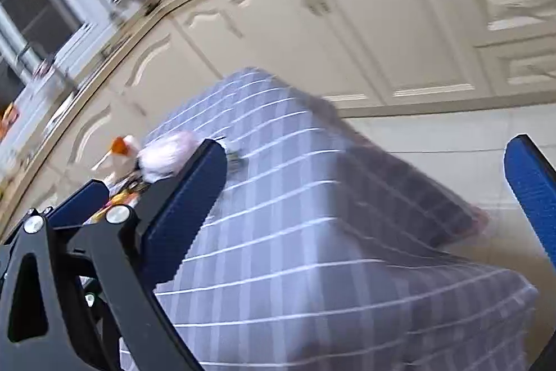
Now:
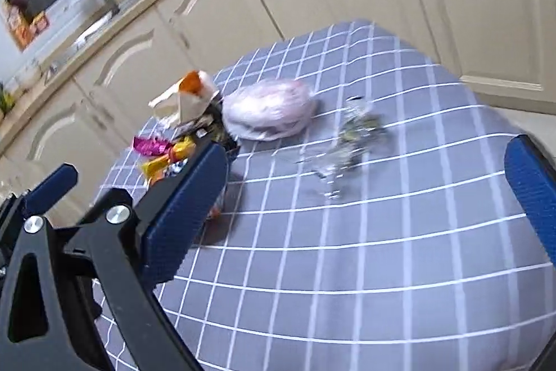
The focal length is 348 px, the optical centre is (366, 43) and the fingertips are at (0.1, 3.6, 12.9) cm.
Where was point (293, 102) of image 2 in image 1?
[181, 148]
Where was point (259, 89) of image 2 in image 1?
[160, 142]
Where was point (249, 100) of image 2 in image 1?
[152, 152]
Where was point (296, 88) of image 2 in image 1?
[183, 136]
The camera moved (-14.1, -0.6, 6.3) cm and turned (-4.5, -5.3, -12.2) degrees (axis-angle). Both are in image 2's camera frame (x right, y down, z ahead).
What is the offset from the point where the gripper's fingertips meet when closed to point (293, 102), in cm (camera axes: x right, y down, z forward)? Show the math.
In image 1: (181, 148)
Lens distortion: too large to triangulate
Estimated depth ≈ 33.7 cm
Right of the camera ≈ -7.2 cm
Down from the camera ≈ 5.9 cm
Offset = (right, down, depth) - fingertips = (-7.2, 5.9, 33.7) - (0.1, 3.6, 12.9) = (-7.3, 2.3, 20.8) cm
If I closed now, would that point be between the fingertips? no
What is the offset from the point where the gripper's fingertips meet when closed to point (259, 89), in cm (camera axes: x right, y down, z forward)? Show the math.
In image 1: (160, 142)
Lens distortion: too large to triangulate
Estimated depth ≈ 35.9 cm
Right of the camera ≈ -11.5 cm
Down from the camera ≈ 4.9 cm
Offset = (right, down, depth) - fingertips = (-11.5, 4.9, 35.9) - (0.1, 3.6, 12.9) = (-11.6, 1.3, 23.0) cm
If I closed now, would that point be between the fingertips? no
